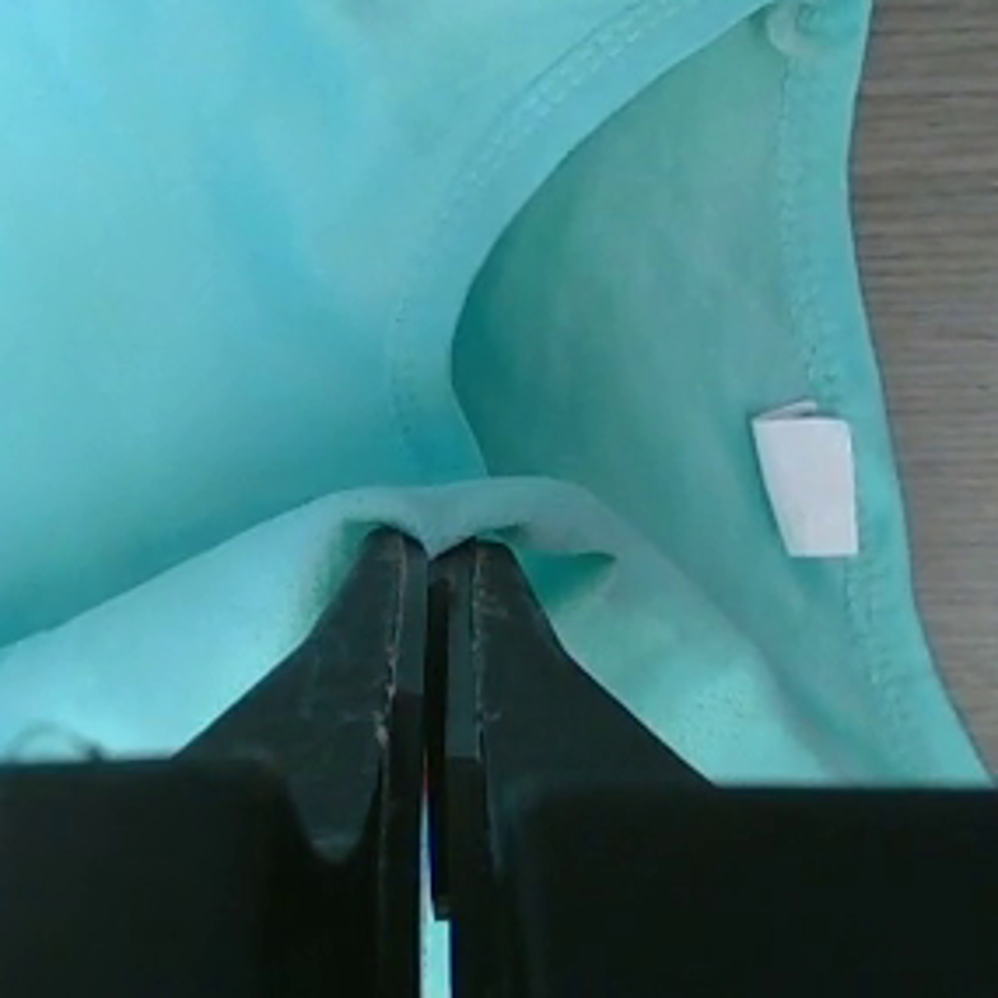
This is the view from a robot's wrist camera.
Seen from the camera, the cloth at (50, 96) lies at a depth of 10.6 inches.
The width across the small white label at (803, 446) works out to 0.6 inches.
The camera depth at the small white label at (803, 446) is 10.0 inches.
